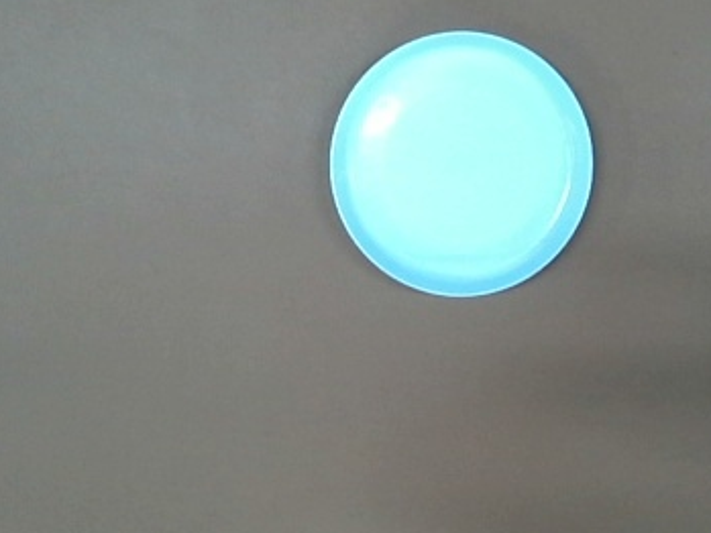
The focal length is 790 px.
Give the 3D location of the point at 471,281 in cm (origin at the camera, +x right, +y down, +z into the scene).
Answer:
(8.5, 1.1, 57.3)

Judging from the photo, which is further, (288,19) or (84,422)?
(84,422)

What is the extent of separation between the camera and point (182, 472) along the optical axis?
2.093 ft

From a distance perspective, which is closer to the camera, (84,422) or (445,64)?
(445,64)

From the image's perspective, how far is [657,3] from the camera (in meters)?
0.541

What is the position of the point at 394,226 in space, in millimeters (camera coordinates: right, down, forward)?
(29, -29, 584)

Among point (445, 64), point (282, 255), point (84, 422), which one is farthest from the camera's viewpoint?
point (84, 422)

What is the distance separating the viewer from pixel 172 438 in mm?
635

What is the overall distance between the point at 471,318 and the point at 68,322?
1.015ft

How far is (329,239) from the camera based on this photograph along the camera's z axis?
1.958ft

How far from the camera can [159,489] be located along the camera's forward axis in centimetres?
64.2

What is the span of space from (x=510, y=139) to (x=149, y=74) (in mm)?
266

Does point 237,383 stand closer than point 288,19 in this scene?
No

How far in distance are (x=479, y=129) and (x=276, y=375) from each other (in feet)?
0.793

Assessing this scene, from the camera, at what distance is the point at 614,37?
0.549 metres

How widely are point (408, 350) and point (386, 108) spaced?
0.592ft

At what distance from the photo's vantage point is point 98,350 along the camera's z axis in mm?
633

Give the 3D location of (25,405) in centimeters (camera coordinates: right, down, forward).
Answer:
(-25.6, 11.0, 64.7)

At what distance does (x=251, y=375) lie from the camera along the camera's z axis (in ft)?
2.031

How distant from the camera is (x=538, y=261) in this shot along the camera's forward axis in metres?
0.561

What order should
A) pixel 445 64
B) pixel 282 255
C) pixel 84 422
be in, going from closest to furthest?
pixel 445 64
pixel 282 255
pixel 84 422

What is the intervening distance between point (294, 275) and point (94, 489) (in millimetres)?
240

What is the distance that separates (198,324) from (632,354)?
13.03 inches
